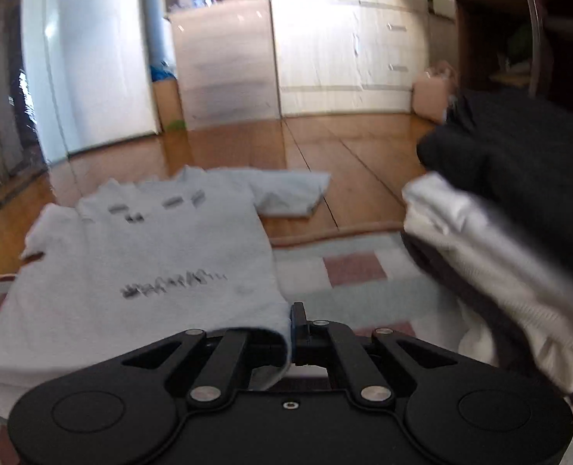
Input: From the camera's point of view, is pixel 343,69 more than 270 centimeters away? (yes/no)
Output: No.
Input: distance from camera to pixel 158,65?
Output: ~116.7 centimeters.
Input: Is pixel 259,461 or pixel 496,268 the nearer one?
Output: Pixel 259,461.
Input: Identify whichever of pixel 78,137 and pixel 482,53 lies farther from the camera.
Output: Pixel 78,137.
Input: Depth reading at pixel 200,158?
Output: ~80.0 centimeters.
Input: What's the as-the-crow-flies distance from pixel 482,53 to pixel 158,65?
Output: ~141.2 centimeters.
Input: What is the distance between pixel 496,268 and pixel 200,158, measured point to point?
Output: ~79.2 centimeters.
